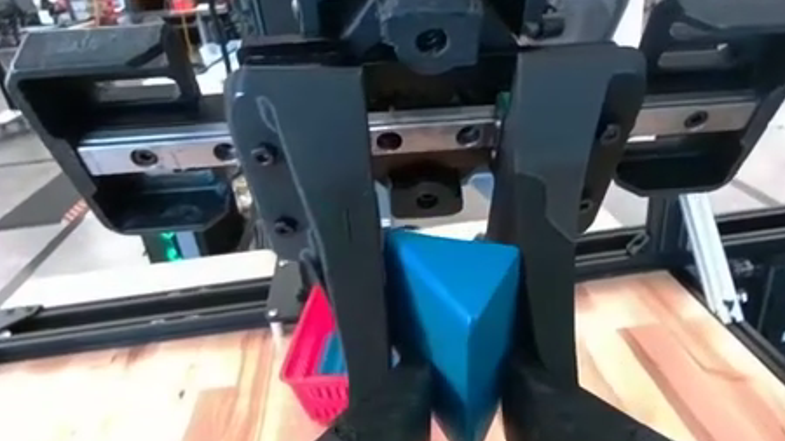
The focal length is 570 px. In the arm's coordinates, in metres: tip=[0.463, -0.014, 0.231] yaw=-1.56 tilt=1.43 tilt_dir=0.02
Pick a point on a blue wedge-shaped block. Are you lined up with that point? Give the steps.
Blue wedge-shaped block: at (450, 276)
Going straight down, the gripper lands at: (474, 382)
Offset right in the picture ≈ -0.003 m
Offset up in the picture ≈ 0.001 m
Picture right, in the arm's axes = (cos(yaw), sin(yaw)) = (cos(-1.56), sin(-1.56)) = (0.011, -1.000)
Picture up, in the arm's axes = (-sin(yaw), cos(yaw)) = (1.000, 0.011)
Move = offset right × picture right + offset up × picture up = -0.003 × (0.011, -1.000) + 0.001 × (1.000, 0.011) = (0.001, 0.003) m
Goal = tip + move = (0.463, -0.014) + (0.001, 0.003) = (0.464, -0.011) m
Length of the move = √(0.001² + 0.003²) = 0.003 m
Lined up (within 0.02 m)? 0.003 < 0.02, so yes
